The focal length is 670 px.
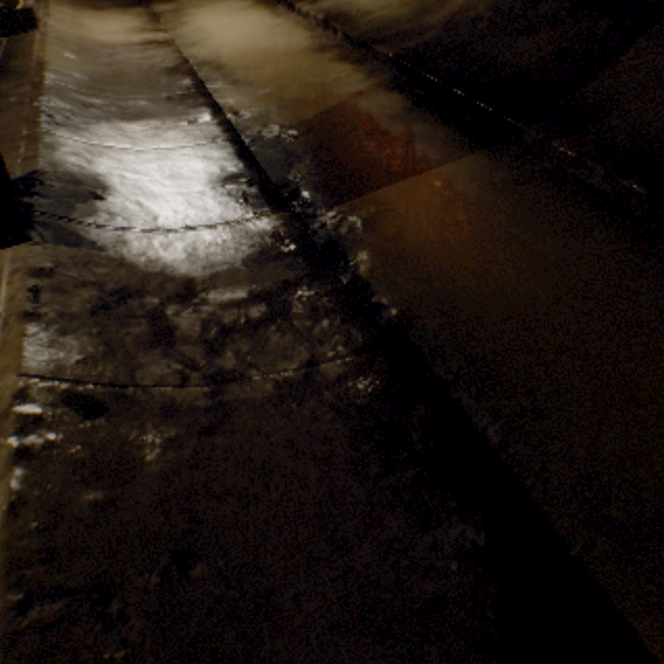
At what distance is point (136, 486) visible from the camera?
2.01 metres

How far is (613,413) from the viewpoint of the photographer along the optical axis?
8.03ft

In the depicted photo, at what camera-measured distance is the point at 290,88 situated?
5.62 meters

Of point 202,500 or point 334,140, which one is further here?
point 334,140

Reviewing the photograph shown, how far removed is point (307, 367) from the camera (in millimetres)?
2573

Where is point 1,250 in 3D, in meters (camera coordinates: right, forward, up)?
(-1.44, 2.84, 0.36)

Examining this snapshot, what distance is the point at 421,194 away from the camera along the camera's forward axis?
3840 mm

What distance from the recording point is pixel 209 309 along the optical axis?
2855 millimetres

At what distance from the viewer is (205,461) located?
216 cm

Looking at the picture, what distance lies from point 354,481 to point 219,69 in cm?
532

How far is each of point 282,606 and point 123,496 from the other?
0.53m

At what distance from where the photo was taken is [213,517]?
6.55 feet

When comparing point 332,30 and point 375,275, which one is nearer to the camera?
point 375,275

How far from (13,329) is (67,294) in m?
0.33

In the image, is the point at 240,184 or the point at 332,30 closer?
the point at 240,184

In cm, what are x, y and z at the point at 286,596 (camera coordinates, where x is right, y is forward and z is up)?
(-12, 184, -66)

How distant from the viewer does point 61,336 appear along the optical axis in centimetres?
243

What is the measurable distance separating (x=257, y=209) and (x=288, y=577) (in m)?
2.20

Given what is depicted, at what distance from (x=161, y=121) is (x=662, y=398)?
3.86 meters

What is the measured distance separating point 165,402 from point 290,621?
2.79 feet

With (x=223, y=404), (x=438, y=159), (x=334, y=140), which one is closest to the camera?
(x=223, y=404)

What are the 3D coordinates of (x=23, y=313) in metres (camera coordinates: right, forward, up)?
(-1.14, 2.45, 0.08)

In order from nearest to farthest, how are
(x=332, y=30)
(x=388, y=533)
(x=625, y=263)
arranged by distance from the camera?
1. (x=388, y=533)
2. (x=625, y=263)
3. (x=332, y=30)
